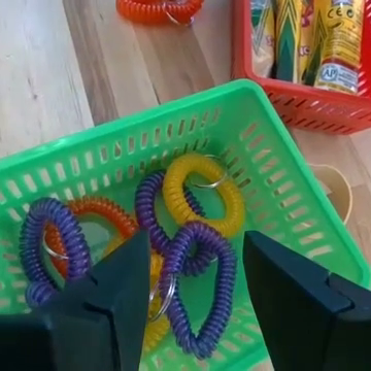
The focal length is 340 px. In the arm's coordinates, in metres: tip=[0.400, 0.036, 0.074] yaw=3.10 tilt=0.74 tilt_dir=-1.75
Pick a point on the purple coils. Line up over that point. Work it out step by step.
Purple coils: at (198, 270)
Spot straight below the gripper: (180, 264)
Gap right in the image: about 0.012 m
Gap up in the image: about -0.001 m
Image right, in the arm's axes = (cos(yaw), sin(yaw)) = (cos(3.10), sin(3.10)) = (-0.999, 0.042)
Image up, in the arm's axes = (-sin(yaw), cos(yaw)) = (-0.042, -0.999)
Move = gap right * image right + gap up * image up = 0.012 * (-0.999, 0.042) + (-0.001) * (-0.042, -0.999) = (-0.012, 0.002) m
Target = tip + move = (0.400, 0.036) + (-0.012, 0.002) = (0.388, 0.038) m
Distance to move = sqrt((-0.012)^2 + 0.002^2) = 0.012 m
Lined up before moving (within 0.02 m)? 0.012 < 0.02, so yes
